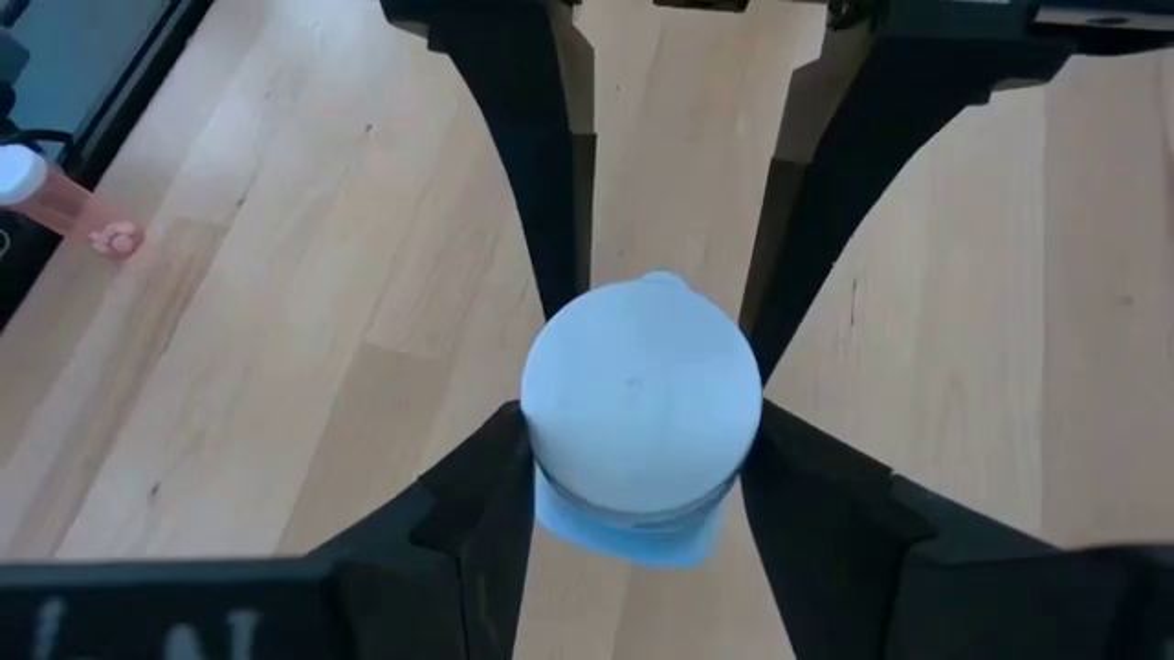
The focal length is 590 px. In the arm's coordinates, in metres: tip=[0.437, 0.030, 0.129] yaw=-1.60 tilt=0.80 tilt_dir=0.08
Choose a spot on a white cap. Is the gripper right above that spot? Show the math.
White cap: at (642, 382)
Going straight down, the gripper lands at: (642, 427)
Gap right in the picture ≈ 0.000 m
Gap up in the picture ≈ 0.002 m
Picture right, in the arm's axes = (cos(yaw), sin(yaw)) = (cos(-1.60), sin(-1.60)) = (-0.029, -1.000)
Picture up, in the arm's axes = (-sin(yaw), cos(yaw)) = (1.000, -0.029)
Move = gap right * picture right + gap up * picture up = 0.000 * (-0.029, -1.000) + 0.002 * (1.000, -0.029) = (0.002, 0.000) m
New position = tip + move = (0.437, 0.030) + (0.002, 0.000) = (0.439, 0.030) m
Length of the move = sqrt(0.002^2 + 0.000^2) = 0.002 m
Lined up (within 0.02 m)? 0.002 < 0.02, so yes
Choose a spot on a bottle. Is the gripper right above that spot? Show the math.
Bottle: at (43, 193)
Going straight down, the gripper lands at: (642, 427)
Gap right in the picture ≈ -0.257 m
Gap up in the picture ≈ 0.130 m
Picture right, in the arm's axes = (cos(yaw), sin(yaw)) = (cos(-1.60), sin(-1.60)) = (-0.029, -1.000)
Picture up, in the arm's axes = (-sin(yaw), cos(yaw)) = (1.000, -0.029)
Move = gap right * picture right + gap up * picture up = -0.257 * (-0.029, -1.000) + 0.130 * (1.000, -0.029) = (0.137, 0.253) m
New position = tip + move = (0.437, 0.030) + (0.137, 0.253) = (0.574, 0.283) m
Length of the move = sqrt(0.137^2 + 0.253^2) = 0.288 m
Lined up (within 0.02 m)? 0.288 >= 0.02, so no
